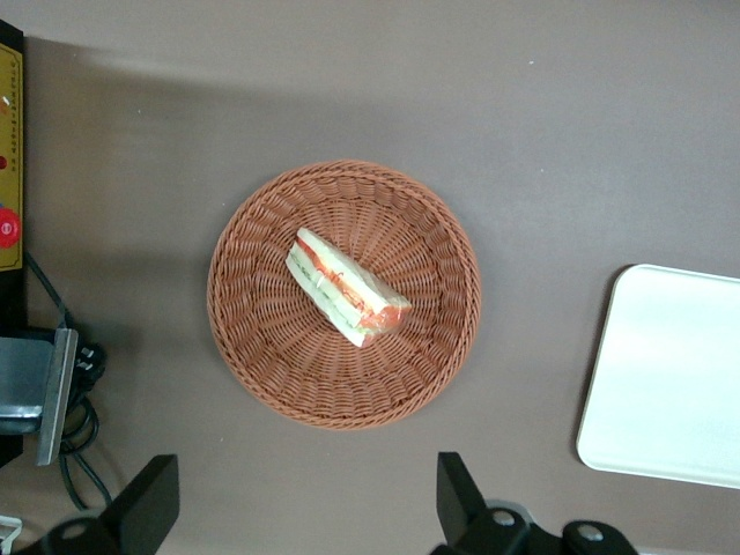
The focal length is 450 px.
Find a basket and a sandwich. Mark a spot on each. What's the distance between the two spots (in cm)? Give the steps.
Basket: at (249, 347), depth ≈ 51.2 cm
Sandwich: at (345, 289), depth ≈ 43.0 cm
Offset across the image ≈ 13.3 cm
Depth offset = 51.2 - 43.0 = 8.2 cm
Total distance = sqrt(offset across the image^2 + depth offset^2) = sqrt(13.3^2 + 8.2^2) = 15.6 cm
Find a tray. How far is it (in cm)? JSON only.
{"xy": [671, 382], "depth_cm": 55.8}
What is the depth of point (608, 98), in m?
0.513
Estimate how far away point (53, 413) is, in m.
0.471
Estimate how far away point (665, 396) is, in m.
0.560
